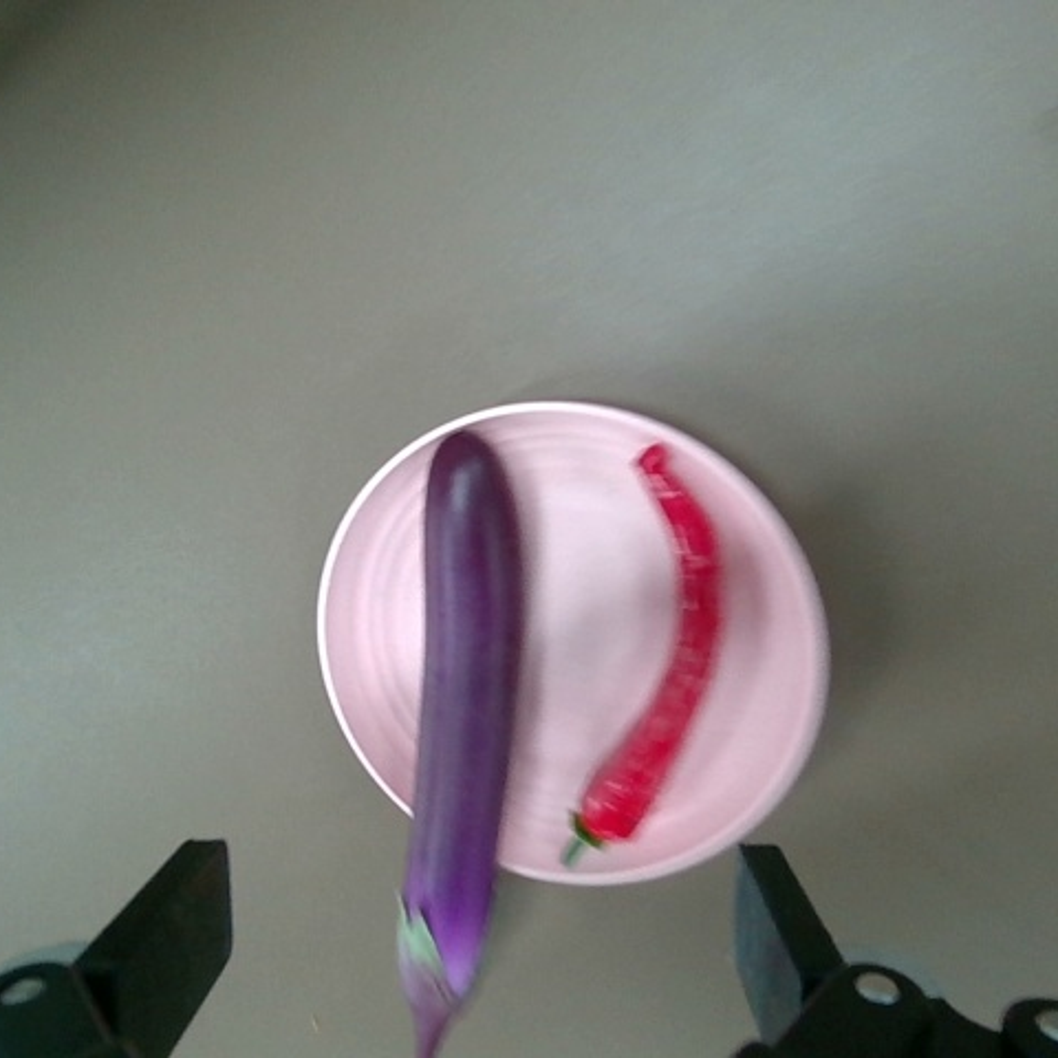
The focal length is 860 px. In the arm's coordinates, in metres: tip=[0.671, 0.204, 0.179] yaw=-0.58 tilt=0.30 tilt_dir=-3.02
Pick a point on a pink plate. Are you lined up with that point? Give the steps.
Pink plate: pixel (600, 556)
Spot straight below the gripper: (621, 567)
Error right in the picture ≈ -0.009 m
Error up in the picture ≈ 0.004 m
Picture right, in the arm's axes = (cos(yaw), sin(yaw)) = (cos(-0.58), sin(-0.58)) = (0.836, -0.548)
Picture up, in the arm's axes = (-sin(yaw), cos(yaw)) = (0.548, 0.836)
Move = error right · picture right + error up · picture up = -0.009 · (0.836, -0.548) + 0.004 · (0.548, 0.836) = (-0.005, 0.008) m
Target = tip + move = (0.671, 0.204) + (-0.005, 0.008) = (0.666, 0.212) m
Length of the move = √((-0.005)² + 0.008²) = 0.009 m
Lined up (within 0.02 m)? 0.009 < 0.02, so yes
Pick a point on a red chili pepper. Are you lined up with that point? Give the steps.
Red chili pepper: pixel (624, 787)
Spot straight below the gripper: (621, 567)
Error right in the picture ≈ 0.005 m
Error up in the picture ≈ -0.085 m
Picture right, in the arm's axes = (cos(yaw), sin(yaw)) = (cos(-0.58), sin(-0.58)) = (0.836, -0.548)
Picture up, in the arm's axes = (-sin(yaw), cos(yaw)) = (0.548, 0.836)
Move = error right · picture right + error up · picture up = 0.005 · (0.836, -0.548) + (-0.085) · (0.548, 0.836) = (-0.042, -0.074) m
Target = tip + move = (0.671, 0.204) + (-0.042, -0.074) = (0.629, 0.130) m
Length of the move = √((-0.042)² + (-0.074)²) = 0.085 m
Lined up (within 0.02 m)? 0.085 ≥ 0.02, so no
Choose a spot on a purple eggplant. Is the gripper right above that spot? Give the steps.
Purple eggplant: pixel (472, 527)
Spot straight below the gripper: (621, 567)
Error right in the picture ≈ -0.051 m
Error up in the picture ≈ 0.023 m
Picture right, in the arm's axes = (cos(yaw), sin(yaw)) = (cos(-0.58), sin(-0.58)) = (0.836, -0.548)
Picture up, in the arm's axes = (-sin(yaw), cos(yaw)) = (0.548, 0.836)
Move = error right · picture right + error up · picture up = -0.051 · (0.836, -0.548) + 0.023 · (0.548, 0.836) = (-0.030, 0.047) m
Target = tip + move = (0.671, 0.204) + (-0.030, 0.047) = (0.641, 0.251) m
Length of the move = √((-0.030)² + 0.047²) = 0.056 m
Lined up (within 0.02 m)? 0.056 ≥ 0.02, so no
